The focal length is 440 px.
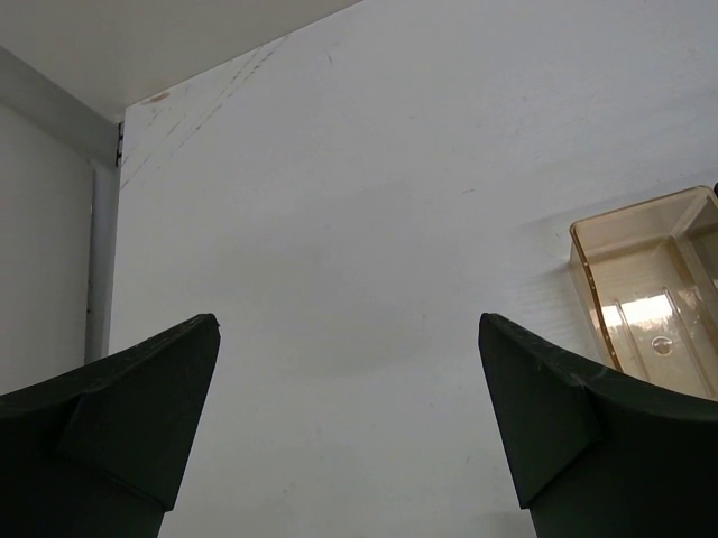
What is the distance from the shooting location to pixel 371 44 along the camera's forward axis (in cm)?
46.4

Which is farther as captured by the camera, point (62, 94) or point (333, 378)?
point (62, 94)

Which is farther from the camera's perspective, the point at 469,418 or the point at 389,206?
the point at 389,206

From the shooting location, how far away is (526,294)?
0.332 metres

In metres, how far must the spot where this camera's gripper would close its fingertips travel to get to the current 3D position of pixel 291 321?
0.255

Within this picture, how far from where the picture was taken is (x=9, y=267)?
0.488m

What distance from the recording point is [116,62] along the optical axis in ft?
1.704

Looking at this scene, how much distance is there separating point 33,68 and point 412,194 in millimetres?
482

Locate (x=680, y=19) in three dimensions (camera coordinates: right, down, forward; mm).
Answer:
(260, -209, 355)

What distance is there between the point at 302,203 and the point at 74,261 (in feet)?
1.171

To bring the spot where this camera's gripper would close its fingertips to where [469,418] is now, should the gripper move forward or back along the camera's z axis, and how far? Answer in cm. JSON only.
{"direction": "forward", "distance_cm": 17.0}

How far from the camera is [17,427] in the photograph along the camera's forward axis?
65 mm

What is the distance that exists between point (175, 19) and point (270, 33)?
10.4 cm

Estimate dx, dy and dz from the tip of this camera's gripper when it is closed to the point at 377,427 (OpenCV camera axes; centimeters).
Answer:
(1.8, 10.2, 19.1)

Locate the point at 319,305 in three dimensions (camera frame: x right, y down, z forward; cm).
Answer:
(-3.8, 2.7, 39.1)

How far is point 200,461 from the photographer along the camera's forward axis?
0.384 meters

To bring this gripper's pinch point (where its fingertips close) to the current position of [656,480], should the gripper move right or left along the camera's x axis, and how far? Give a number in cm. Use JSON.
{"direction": "right", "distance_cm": 4.7}

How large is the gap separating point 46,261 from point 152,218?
159 mm

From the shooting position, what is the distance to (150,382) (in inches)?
4.15

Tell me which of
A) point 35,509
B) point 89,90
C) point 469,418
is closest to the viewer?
point 35,509

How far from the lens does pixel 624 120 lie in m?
0.346

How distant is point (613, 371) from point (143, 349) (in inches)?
4.33

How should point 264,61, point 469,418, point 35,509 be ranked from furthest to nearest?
1. point 264,61
2. point 469,418
3. point 35,509

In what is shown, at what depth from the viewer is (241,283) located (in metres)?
0.429

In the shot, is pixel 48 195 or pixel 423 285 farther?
pixel 48 195

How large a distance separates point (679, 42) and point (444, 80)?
18.9 centimetres

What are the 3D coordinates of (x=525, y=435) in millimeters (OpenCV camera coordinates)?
(41, 40, 110)
